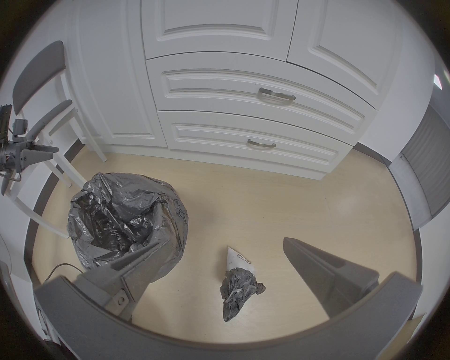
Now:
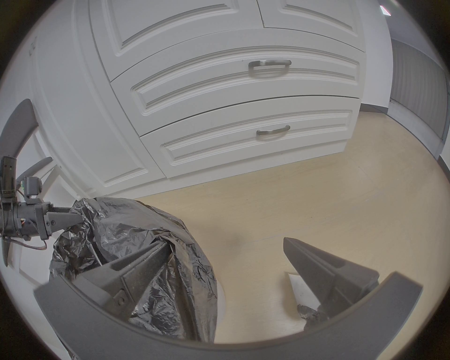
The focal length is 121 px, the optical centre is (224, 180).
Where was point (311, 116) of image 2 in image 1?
[297, 144]
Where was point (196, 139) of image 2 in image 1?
[201, 128]
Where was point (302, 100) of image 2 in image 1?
[294, 129]
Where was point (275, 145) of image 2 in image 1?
[260, 154]
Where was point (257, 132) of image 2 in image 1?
[248, 140]
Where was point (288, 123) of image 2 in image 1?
[275, 142]
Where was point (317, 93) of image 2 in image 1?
[310, 128]
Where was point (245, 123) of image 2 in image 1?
[241, 130]
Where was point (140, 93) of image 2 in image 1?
[168, 79]
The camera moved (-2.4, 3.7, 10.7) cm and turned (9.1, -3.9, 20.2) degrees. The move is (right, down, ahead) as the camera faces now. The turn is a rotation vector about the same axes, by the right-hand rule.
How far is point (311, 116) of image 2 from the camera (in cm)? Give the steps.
Same point in image 1: (297, 144)
Lens distortion: too large to triangulate
Depth ≈ 30.9 cm
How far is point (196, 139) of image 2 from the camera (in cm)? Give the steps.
Same point in image 1: (201, 128)
Lens distortion: small
With the camera's turn undone = (201, 128) rotated by (-9.1, 3.9, -20.2) degrees = (198, 159)
Parallax in y = 159 − 139 = 20 px
Pixels from centre = 159 − 180 = -21 px
Depth = (focal length × move down − pixels from centre × move ahead) ÷ parallax = (121 × 3.7 − (-21) × 10.7) ÷ 20 = (447.7 − (-224.7)) ÷ 20 = 672.4 ÷ 20 = 33.6 cm
